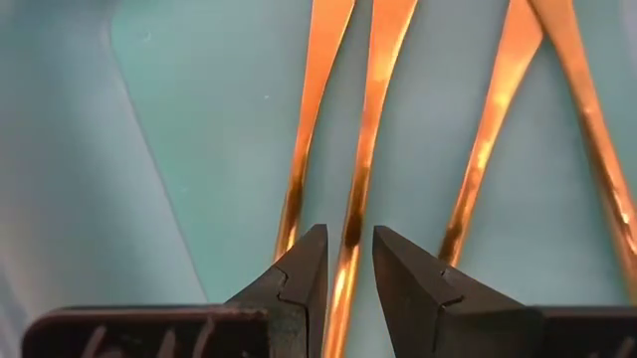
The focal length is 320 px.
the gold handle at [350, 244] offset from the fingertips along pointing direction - 0.7 centimetres
